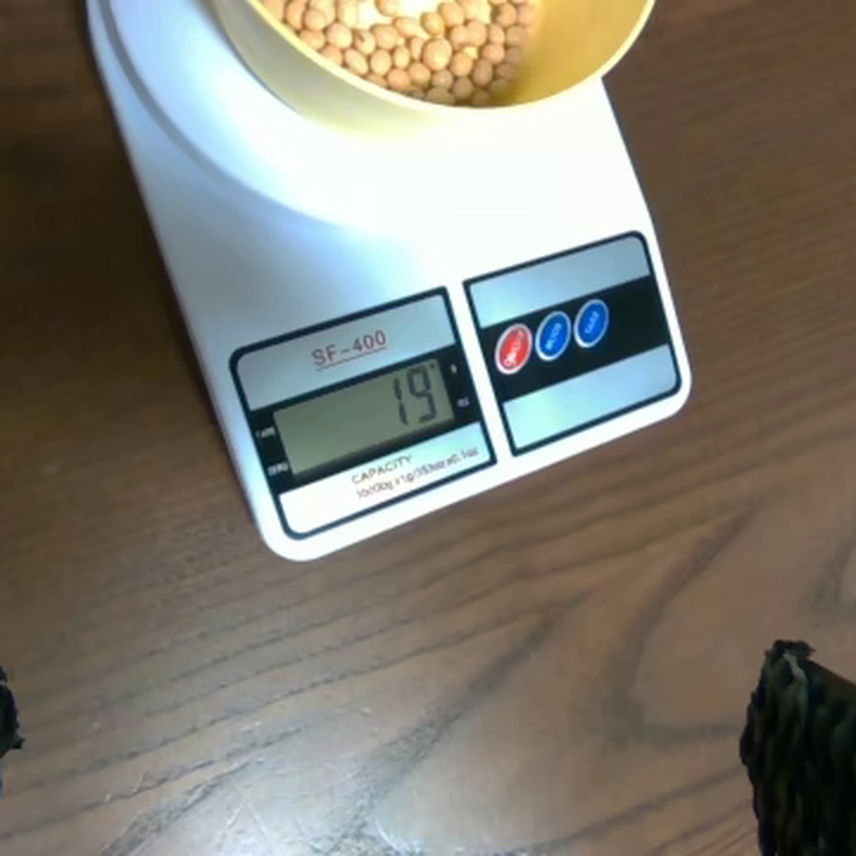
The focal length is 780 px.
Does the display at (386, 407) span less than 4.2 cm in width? yes
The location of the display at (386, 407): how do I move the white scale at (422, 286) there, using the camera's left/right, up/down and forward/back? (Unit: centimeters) 1.0 cm to the left, 3.5 cm down, 0.3 cm back
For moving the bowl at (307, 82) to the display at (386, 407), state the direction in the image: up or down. down
